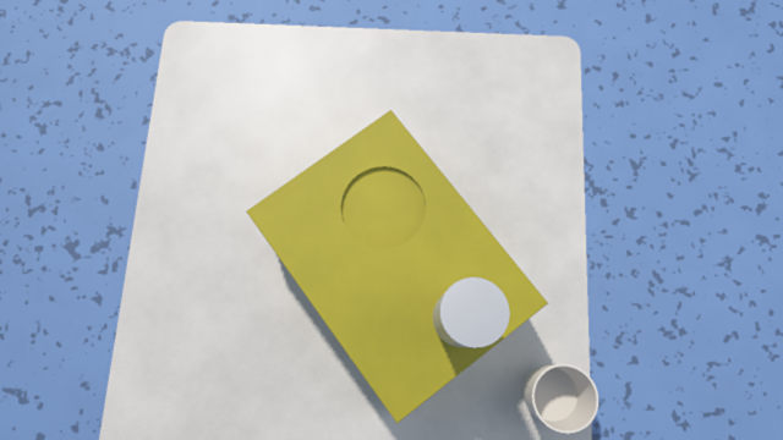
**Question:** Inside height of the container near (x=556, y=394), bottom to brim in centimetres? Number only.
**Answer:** 3

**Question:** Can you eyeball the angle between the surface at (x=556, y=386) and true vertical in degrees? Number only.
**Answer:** 90

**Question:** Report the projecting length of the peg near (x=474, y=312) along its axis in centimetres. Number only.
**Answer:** 6

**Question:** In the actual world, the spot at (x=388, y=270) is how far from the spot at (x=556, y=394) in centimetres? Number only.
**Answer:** 15

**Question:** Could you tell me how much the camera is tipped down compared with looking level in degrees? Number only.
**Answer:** 77

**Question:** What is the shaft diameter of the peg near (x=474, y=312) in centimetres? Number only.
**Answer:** 3

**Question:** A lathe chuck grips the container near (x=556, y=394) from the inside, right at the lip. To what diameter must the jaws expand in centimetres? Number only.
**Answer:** 4

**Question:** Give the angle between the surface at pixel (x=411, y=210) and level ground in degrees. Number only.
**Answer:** 0

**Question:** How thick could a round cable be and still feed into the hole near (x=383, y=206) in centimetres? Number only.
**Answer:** 5

